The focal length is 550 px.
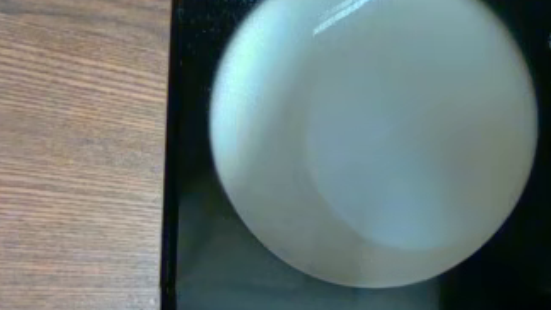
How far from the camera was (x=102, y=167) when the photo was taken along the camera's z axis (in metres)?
0.222

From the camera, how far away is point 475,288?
0.087 m

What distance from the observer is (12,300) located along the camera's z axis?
0.789 feet

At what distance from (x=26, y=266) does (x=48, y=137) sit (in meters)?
0.058

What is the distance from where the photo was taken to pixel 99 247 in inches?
9.40

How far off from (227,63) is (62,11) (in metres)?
0.126

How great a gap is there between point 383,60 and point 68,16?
0.141m

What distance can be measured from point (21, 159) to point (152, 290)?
81mm

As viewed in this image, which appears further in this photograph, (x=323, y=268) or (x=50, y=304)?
(x=50, y=304)

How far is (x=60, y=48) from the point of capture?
198 mm

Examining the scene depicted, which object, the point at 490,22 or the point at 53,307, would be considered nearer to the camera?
the point at 490,22

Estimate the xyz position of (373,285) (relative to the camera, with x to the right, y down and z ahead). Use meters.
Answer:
(0.016, 0.022, 0.090)

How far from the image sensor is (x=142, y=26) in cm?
20.1

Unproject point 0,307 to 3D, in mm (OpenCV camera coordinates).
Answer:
(-108, 61, 241)

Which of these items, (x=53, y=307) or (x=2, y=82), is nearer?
(x=2, y=82)

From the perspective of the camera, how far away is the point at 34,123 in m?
0.208

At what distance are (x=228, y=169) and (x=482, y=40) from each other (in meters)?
0.044

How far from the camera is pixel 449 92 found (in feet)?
0.272

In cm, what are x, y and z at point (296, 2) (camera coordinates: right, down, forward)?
(0.4, -2.3, 8.4)

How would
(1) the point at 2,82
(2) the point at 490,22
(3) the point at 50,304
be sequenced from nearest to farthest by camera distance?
(2) the point at 490,22 → (1) the point at 2,82 → (3) the point at 50,304

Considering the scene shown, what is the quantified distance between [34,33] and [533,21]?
16.2 centimetres

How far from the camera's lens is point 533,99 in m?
0.082

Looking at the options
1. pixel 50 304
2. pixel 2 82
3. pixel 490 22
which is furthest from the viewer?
pixel 50 304
